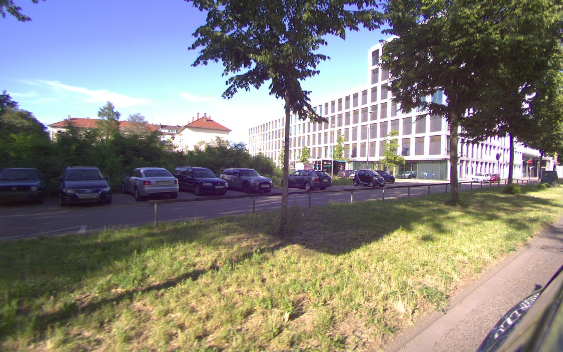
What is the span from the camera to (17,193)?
10.9m

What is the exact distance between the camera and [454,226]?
23.5ft

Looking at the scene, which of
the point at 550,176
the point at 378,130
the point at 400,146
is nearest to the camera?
the point at 550,176

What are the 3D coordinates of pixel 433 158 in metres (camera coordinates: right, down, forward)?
(23.98, -2.12, 44.87)

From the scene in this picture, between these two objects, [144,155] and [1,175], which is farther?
[144,155]

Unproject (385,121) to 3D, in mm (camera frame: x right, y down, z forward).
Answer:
(20371, -9294, 55229)

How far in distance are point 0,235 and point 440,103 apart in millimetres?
16576

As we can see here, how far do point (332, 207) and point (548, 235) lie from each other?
557 centimetres

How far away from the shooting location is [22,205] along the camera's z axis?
11.3m

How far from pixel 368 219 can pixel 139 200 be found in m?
10.4

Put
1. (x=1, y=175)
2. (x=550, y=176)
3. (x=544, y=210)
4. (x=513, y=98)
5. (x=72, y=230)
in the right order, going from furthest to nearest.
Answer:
(x=550, y=176)
(x=513, y=98)
(x=1, y=175)
(x=544, y=210)
(x=72, y=230)

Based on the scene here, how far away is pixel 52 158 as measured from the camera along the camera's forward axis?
15581 millimetres

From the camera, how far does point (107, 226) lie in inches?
292

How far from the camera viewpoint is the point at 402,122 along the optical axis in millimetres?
49967

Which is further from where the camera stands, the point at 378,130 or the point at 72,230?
the point at 378,130

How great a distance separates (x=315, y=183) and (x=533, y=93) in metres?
13.7

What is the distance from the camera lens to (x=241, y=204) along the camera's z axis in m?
12.7

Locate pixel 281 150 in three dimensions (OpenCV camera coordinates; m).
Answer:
(1.14, -5.79, 79.00)

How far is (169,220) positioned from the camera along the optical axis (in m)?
8.69

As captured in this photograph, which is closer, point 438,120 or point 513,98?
point 513,98

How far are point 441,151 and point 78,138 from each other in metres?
45.1

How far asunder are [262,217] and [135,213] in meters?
4.89

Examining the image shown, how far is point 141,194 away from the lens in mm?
13147
